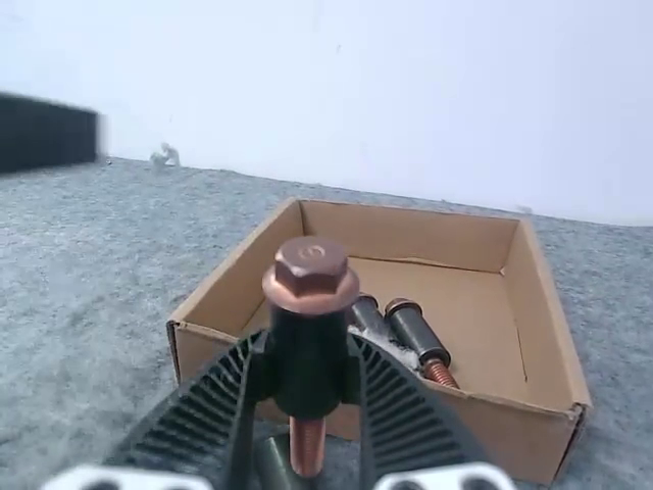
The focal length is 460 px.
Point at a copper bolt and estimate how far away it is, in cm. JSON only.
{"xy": [434, 368], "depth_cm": 20.1}
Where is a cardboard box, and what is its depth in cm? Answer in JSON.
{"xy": [474, 271], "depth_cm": 30.6}
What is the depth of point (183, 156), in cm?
50.9
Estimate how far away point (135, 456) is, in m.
0.08
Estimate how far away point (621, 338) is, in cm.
25.0
